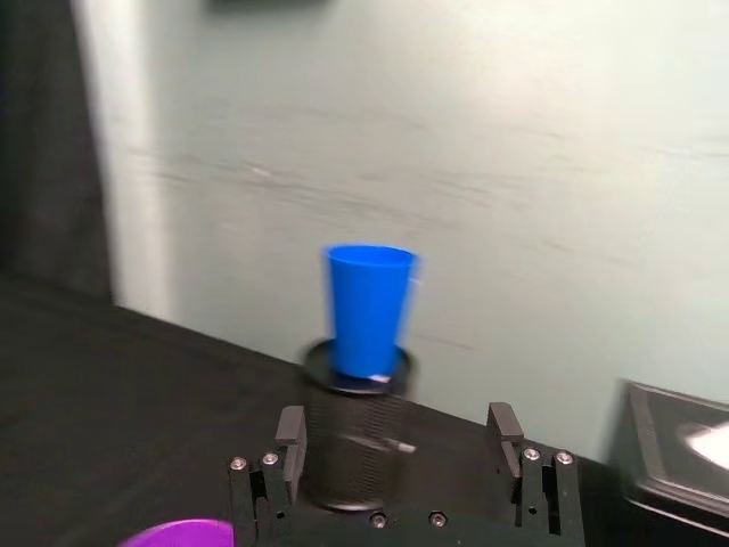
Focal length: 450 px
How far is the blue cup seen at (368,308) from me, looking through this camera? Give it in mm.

285 mm or so.

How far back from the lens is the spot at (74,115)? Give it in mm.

I'd estimate 797 mm.

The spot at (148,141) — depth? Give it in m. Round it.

It's roughly 0.95 m from the lens.

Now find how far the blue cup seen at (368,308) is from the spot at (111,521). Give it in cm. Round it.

Straight line: 22 cm.

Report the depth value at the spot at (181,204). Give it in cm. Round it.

Roughly 94 cm.

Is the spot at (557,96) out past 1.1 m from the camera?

no

